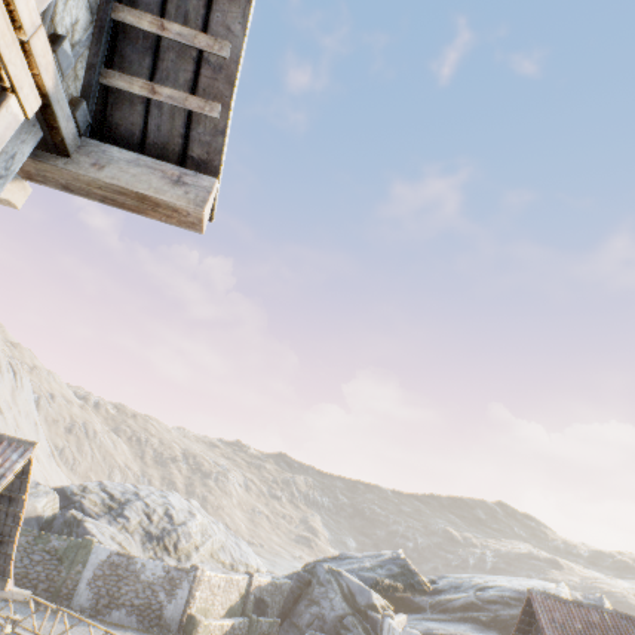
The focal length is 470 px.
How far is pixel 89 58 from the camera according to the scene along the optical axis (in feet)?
8.09

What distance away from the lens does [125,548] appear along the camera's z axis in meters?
30.1

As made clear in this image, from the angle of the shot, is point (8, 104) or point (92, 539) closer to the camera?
point (8, 104)

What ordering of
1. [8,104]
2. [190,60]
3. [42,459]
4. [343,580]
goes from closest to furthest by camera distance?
1. [8,104]
2. [190,60]
3. [343,580]
4. [42,459]

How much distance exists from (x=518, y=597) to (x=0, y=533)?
35.8 metres

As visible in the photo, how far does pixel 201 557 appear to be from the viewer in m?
35.3

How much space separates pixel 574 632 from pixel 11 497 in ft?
66.4

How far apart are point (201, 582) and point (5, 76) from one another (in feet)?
97.8

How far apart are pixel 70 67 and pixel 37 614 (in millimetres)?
28147

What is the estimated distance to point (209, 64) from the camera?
8.45ft

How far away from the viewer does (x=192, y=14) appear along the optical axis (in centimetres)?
247

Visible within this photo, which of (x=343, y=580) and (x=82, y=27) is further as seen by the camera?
(x=343, y=580)

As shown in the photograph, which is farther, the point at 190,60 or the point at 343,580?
the point at 343,580

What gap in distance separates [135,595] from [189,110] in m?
29.4

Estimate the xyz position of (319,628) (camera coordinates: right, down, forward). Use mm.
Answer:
(85, 18443, 30765)

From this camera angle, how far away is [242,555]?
40.9 meters

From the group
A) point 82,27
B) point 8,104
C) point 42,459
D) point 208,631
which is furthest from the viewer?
point 42,459

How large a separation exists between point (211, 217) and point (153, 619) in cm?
2907

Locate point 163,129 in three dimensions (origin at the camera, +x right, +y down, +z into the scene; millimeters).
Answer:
(-912, -1126, 2696)

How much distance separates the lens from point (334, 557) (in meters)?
43.8

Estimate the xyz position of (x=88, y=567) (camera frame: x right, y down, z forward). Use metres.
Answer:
(-12.00, 12.78, 26.08)

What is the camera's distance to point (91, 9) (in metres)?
2.34

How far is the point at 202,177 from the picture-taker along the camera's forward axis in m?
2.68
